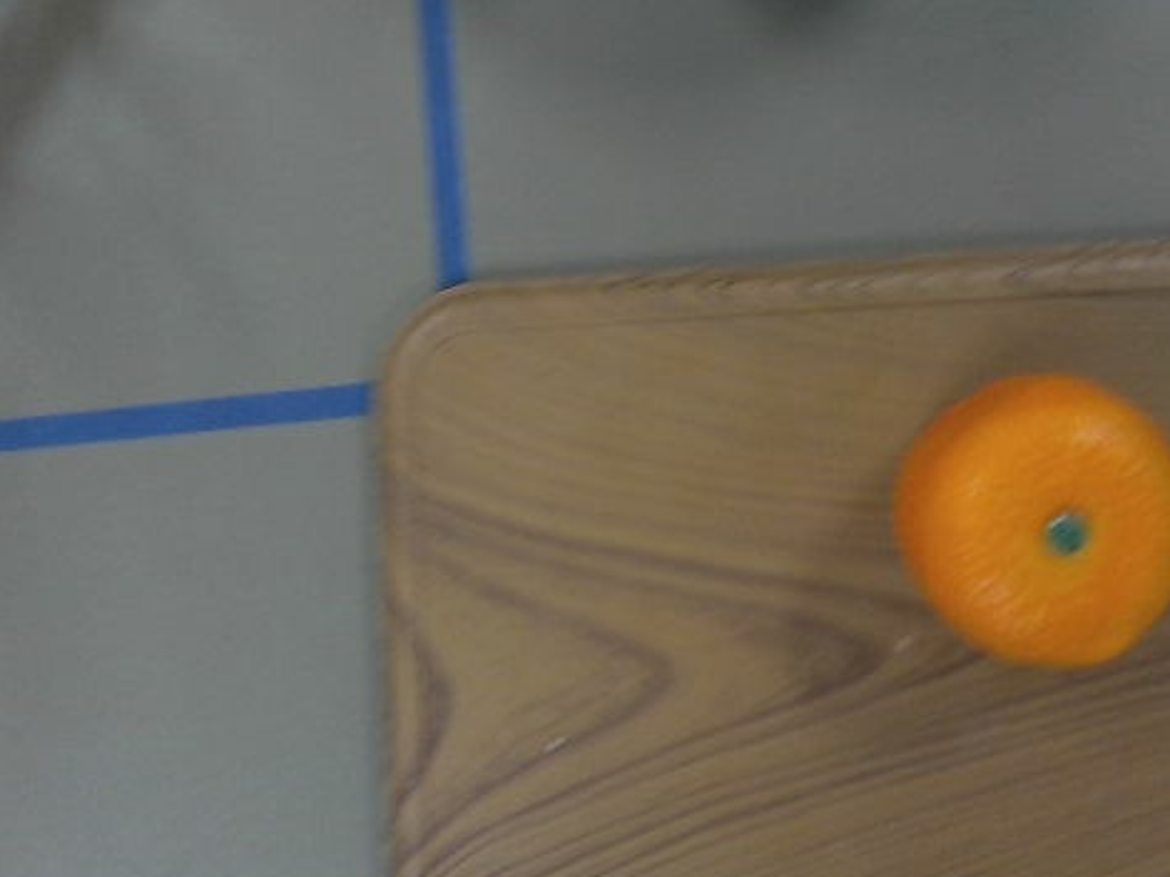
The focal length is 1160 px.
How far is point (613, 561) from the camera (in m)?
0.336
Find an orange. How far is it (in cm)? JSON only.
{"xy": [1046, 504], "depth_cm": 28.9}
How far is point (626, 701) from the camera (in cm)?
33.5
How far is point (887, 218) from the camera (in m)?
0.345
